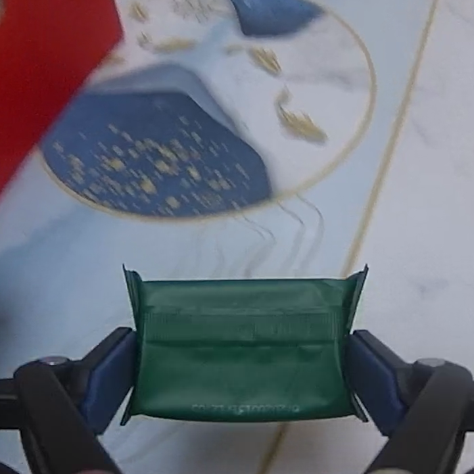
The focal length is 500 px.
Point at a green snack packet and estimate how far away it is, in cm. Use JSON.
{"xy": [243, 345], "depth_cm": 13.7}
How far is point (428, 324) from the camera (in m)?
0.233
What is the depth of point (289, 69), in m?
0.337
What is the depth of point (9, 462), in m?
0.199
